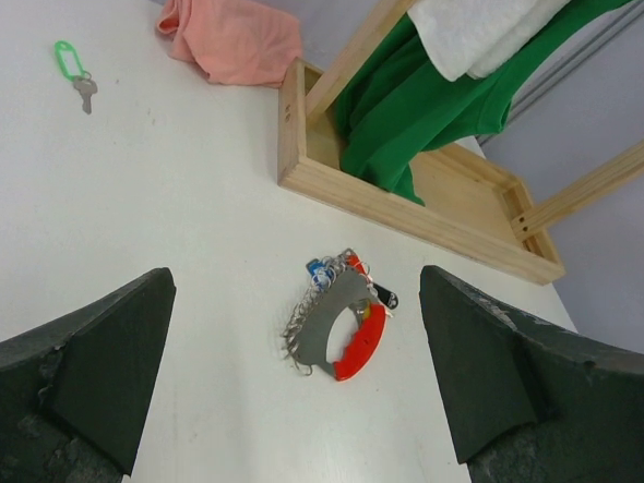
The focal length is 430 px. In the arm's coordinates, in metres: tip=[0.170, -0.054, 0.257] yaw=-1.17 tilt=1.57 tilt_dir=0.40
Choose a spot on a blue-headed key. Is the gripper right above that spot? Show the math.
Blue-headed key: at (322, 277)
Going straight down, the gripper lands at: (124, 429)
Offset right in the picture ≈ 0.182 m
Offset up in the picture ≈ 0.187 m
Picture right, in the arm's axes = (cos(yaw), sin(yaw)) = (cos(-1.17), sin(-1.17)) = (0.390, -0.921)
Picture up, in the arm's axes = (-sin(yaw), cos(yaw)) = (0.921, 0.390)
Move = offset right · picture right + offset up · picture up = 0.182 · (0.390, -0.921) + 0.187 · (0.921, 0.390) = (0.243, -0.095) m
Target = tip + move = (0.170, -0.054) + (0.243, -0.095) = (0.413, -0.149) m
Length of the move = √(0.243² + (-0.095)²) = 0.261 m
Lined up (within 0.02 m)? 0.261 ≥ 0.02, so no
